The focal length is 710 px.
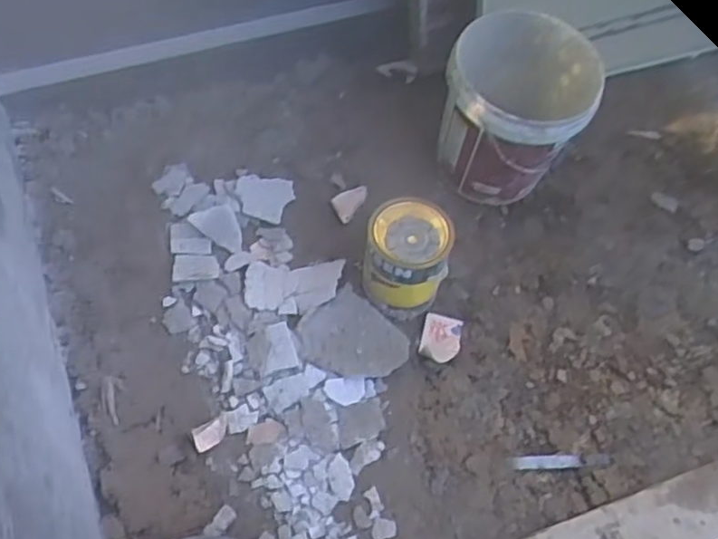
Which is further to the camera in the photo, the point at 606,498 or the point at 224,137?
the point at 224,137

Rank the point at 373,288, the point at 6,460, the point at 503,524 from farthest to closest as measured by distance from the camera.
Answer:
1. the point at 373,288
2. the point at 503,524
3. the point at 6,460

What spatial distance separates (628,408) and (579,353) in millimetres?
132

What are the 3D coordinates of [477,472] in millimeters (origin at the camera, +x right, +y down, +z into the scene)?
(217, 371, 1293)

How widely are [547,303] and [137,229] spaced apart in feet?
2.794

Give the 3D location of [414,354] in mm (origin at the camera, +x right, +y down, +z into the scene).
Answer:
(107, 166, 1373)

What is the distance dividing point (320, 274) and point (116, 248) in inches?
16.64

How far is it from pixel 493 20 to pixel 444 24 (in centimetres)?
17.0

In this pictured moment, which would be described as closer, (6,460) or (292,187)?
(6,460)

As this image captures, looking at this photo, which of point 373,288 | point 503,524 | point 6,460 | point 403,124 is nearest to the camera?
point 6,460

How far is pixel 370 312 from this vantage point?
55.21 inches

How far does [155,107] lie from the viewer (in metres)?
1.568

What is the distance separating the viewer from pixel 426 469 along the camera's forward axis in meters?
1.296

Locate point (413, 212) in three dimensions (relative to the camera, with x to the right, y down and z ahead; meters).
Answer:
(0.097, -0.102, 1.278)

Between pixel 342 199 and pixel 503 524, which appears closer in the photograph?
pixel 503 524

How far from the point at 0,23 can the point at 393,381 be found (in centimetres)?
105.9

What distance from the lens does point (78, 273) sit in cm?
140.4

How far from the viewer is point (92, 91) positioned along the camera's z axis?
1536mm

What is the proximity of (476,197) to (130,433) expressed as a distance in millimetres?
823

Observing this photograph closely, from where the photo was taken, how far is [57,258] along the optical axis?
1.400 meters

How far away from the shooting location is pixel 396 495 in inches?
49.73

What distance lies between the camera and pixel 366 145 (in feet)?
5.329

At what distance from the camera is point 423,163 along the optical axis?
155.3cm
